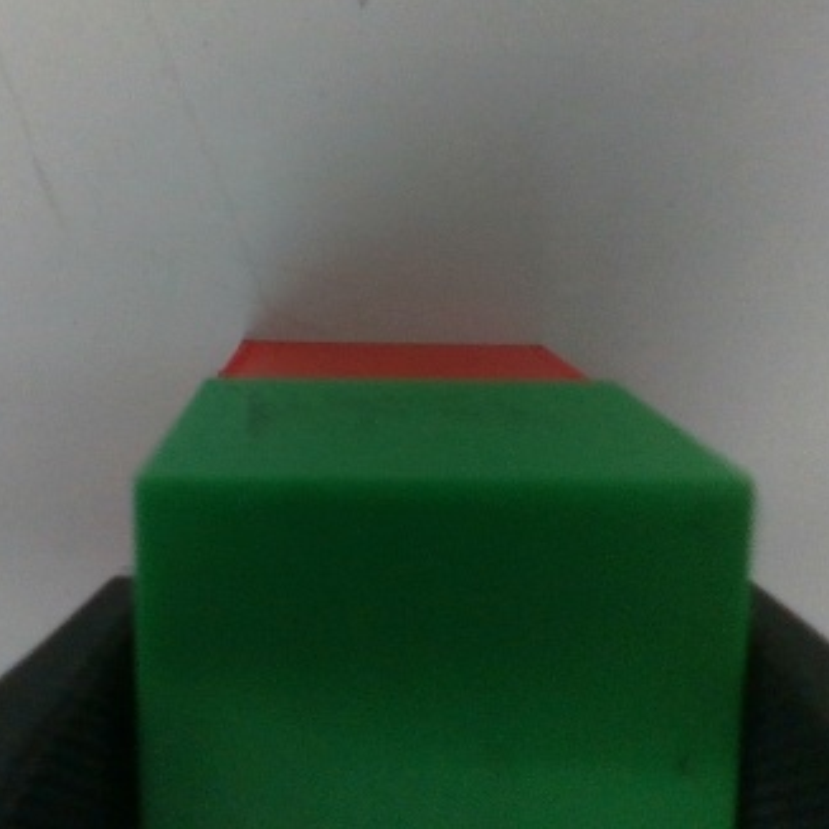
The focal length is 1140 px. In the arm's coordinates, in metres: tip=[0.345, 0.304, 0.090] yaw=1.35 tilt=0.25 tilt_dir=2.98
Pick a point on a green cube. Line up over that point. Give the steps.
Green cube: at (444, 551)
Going straight down, the gripper lands at: (421, 676)
Offset right in the picture ≈ 0.001 m
Offset up in the picture ≈ 0.020 m
Picture right, in the arm's axes = (cos(yaw), sin(yaw)) = (cos(1.35), sin(1.35)) = (0.219, 0.976)
Picture up, in the arm's axes = (-sin(yaw), cos(yaw)) = (-0.976, 0.219)
Move = offset right · picture right + offset up · picture up = 0.001 · (0.219, 0.976) + 0.020 · (-0.976, 0.219) = (-0.019, 0.005) m
New position = tip + move = (0.345, 0.304) + (-0.019, 0.005) = (0.326, 0.309) m
Length of the move = √((-0.019)² + 0.005²) = 0.01965 m
Lined up already (within 0.02 m)? 0.01965 < 0.02, so yes
